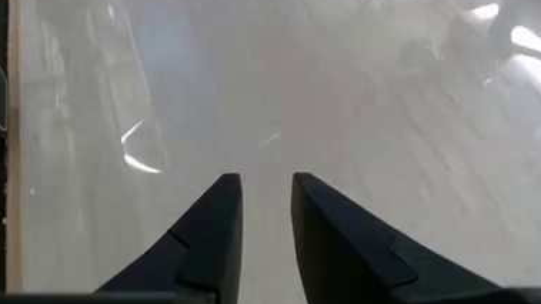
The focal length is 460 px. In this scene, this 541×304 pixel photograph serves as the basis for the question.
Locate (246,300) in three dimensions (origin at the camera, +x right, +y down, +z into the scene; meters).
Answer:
(-0.010, 0.060, 0.191)

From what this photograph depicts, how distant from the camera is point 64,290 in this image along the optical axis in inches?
7.36

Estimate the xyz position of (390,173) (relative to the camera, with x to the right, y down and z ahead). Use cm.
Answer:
(5.8, 1.0, 23.5)

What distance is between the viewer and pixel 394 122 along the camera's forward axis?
0.255 metres

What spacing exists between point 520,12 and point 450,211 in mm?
182

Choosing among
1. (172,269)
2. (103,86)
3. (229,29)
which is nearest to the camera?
(172,269)

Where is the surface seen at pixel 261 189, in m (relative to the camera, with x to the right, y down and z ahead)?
(-0.005, 0.017, 0.224)

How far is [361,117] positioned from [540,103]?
104 mm

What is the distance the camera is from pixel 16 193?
21.2 centimetres

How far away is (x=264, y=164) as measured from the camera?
232 millimetres

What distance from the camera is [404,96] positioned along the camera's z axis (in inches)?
10.55

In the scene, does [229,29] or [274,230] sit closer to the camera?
[274,230]

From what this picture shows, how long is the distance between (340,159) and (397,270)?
0.174m

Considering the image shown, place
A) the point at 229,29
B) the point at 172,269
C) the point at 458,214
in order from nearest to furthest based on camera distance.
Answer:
the point at 172,269 → the point at 458,214 → the point at 229,29

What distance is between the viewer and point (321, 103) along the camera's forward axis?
26.0cm

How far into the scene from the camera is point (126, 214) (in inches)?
8.25

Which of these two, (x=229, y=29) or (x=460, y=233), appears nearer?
(x=460, y=233)

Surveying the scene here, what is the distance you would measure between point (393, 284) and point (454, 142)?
20.6cm

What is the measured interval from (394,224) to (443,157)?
5.0cm

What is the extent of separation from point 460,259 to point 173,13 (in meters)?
0.221

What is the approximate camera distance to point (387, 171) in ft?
0.772

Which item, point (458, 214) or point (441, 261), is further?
point (458, 214)

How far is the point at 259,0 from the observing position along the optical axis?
31.5cm
